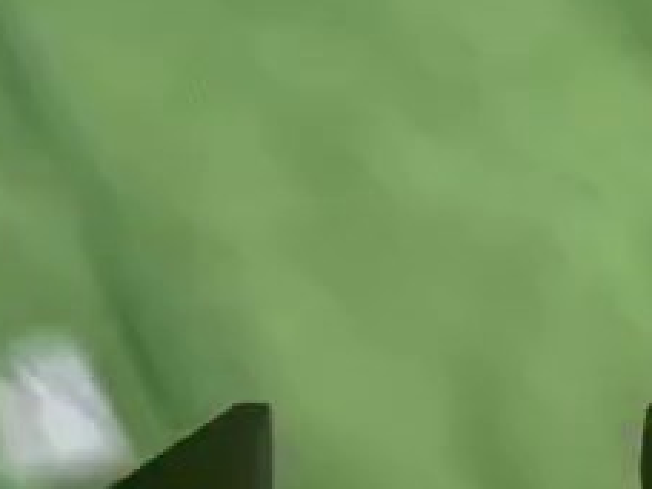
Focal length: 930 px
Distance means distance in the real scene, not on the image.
the point at 52,132 → the point at 418,178 length: 0.07 metres
real distance the point at 601,436 to the point at 58,210: 0.11 metres
the point at 307,390 ↔ the point at 587,235 distance: 0.07 metres
depth of the point at 307,390: 0.17 metres
